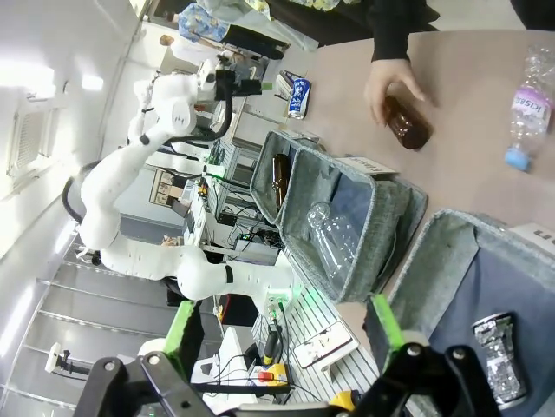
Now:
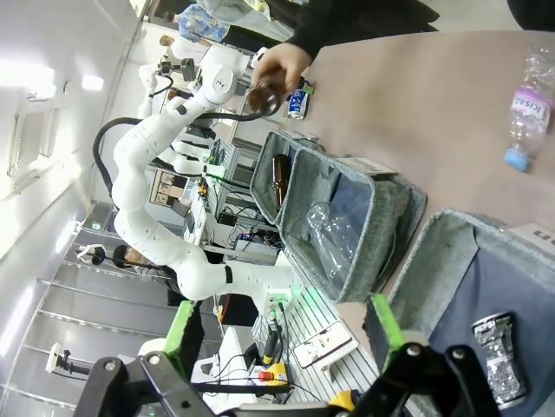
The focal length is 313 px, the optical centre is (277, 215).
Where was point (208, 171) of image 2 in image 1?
[208, 171]
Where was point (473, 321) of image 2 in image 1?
[474, 321]
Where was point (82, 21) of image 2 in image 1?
[82, 21]
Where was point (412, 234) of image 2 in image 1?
[412, 234]
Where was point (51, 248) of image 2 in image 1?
[51, 248]
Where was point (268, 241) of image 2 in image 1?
[268, 241]
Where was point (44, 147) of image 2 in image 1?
[44, 146]
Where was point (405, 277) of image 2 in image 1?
[405, 277]
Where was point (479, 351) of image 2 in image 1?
[479, 351]
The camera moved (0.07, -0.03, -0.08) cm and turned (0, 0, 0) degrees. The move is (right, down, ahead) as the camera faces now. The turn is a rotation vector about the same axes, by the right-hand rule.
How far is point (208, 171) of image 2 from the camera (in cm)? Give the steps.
Same point in image 1: (208, 171)
Lens distortion: small
Corrected for the turn = (208, 171) rotated by (0, 0, 0) degrees = (208, 171)
Parallax in x = 208 − 208 = 0 px, too small to triangulate
Depth by eye ≈ 232.2 cm
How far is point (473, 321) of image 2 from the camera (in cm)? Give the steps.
Same point in image 1: (474, 321)
Lens distortion: too large to triangulate
Depth by eye ≈ 33.6 cm
